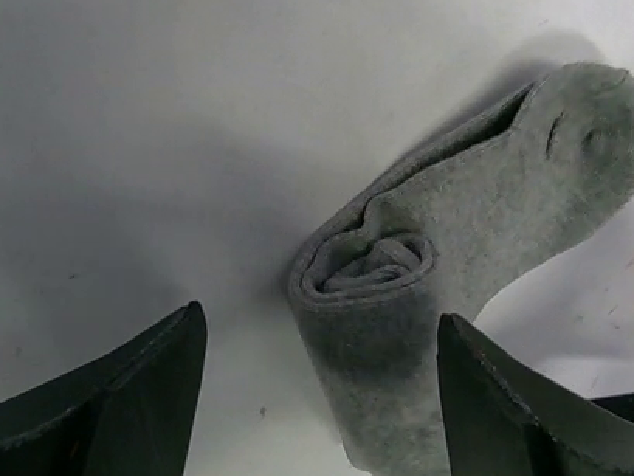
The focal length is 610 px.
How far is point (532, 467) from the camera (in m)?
0.074
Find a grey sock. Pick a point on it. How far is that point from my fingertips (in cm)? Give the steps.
Where the fingertips would meet: at (320, 324), depth ≈ 14.9 cm
Grey sock: at (513, 186), depth ≈ 19.5 cm
Ahead = object depth - fingertip depth = 19.5 - 14.9 = 4.6 cm
Right of the fingertips ≈ 6.0 cm
Down from the fingertips ≈ -3.9 cm
Distance = √(ahead² + right² + down²) = √(4.6² + 6.0² + (-3.9)²) = 8.5 cm
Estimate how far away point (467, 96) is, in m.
0.183
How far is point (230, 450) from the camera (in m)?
0.196
